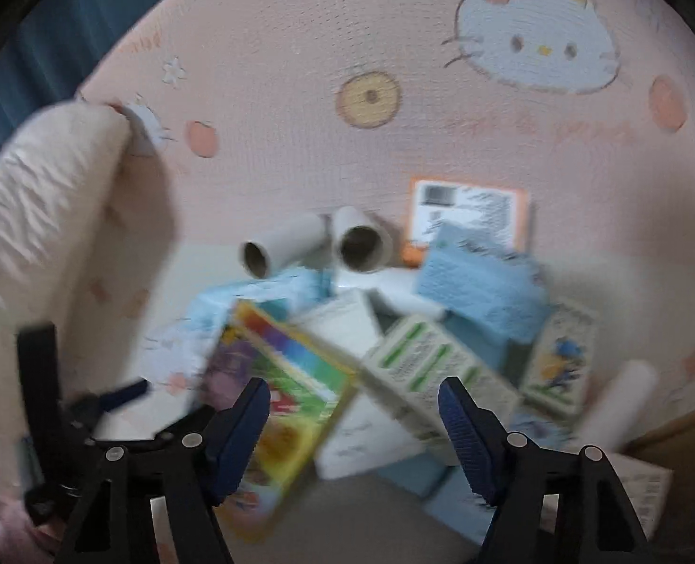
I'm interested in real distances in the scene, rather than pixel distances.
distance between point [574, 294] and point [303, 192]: 33.4 centimetres
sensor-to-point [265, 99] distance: 29.6 centimetres
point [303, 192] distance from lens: 36.0 centimetres
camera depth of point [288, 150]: 33.2 centimetres
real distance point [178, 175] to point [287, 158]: 23.4 centimetres
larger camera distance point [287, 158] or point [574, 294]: point [287, 158]
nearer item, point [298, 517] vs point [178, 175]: point [298, 517]
